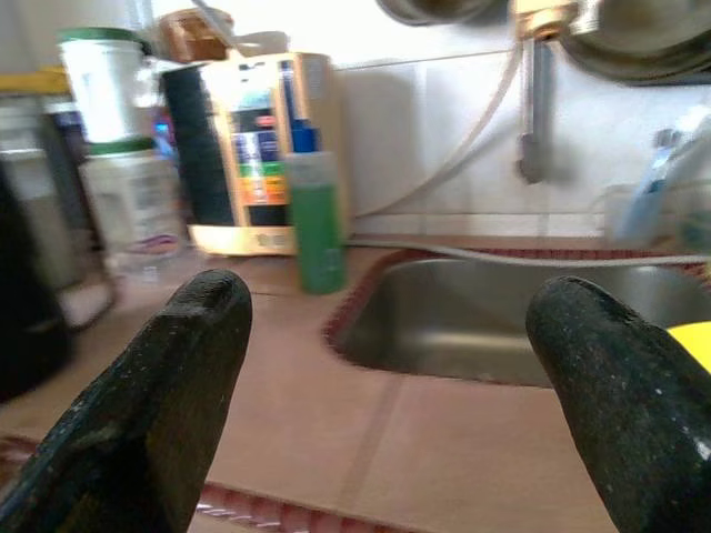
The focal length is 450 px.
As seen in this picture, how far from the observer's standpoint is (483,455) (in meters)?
0.286

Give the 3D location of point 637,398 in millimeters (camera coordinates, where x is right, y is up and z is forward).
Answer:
(41, -20, 65)

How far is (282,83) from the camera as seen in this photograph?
0.537 meters

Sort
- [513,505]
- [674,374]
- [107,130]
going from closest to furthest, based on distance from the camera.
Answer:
[674,374], [513,505], [107,130]

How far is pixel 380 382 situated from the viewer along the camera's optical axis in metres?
0.371

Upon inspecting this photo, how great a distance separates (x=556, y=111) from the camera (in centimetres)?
62.3

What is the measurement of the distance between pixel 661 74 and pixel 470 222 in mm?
305

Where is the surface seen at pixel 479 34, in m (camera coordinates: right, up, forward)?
(0.167, 0.318, 0.617)

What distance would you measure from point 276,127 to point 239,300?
505 mm

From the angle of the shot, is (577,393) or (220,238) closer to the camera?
(577,393)

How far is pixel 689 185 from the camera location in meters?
0.534

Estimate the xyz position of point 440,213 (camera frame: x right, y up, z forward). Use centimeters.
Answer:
(13.1, 8.1, 71.8)

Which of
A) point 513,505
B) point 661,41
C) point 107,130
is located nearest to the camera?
point 513,505

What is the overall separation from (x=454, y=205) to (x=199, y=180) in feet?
1.269

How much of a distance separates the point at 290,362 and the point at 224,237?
29.5cm

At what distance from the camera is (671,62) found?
52.7 centimetres

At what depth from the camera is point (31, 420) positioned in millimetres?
366

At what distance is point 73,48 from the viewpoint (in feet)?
1.981

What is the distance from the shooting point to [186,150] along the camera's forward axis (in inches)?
24.48

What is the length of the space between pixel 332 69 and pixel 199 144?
0.213 m

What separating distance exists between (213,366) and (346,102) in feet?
2.229

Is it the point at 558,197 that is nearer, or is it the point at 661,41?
the point at 661,41

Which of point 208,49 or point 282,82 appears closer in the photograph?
point 282,82
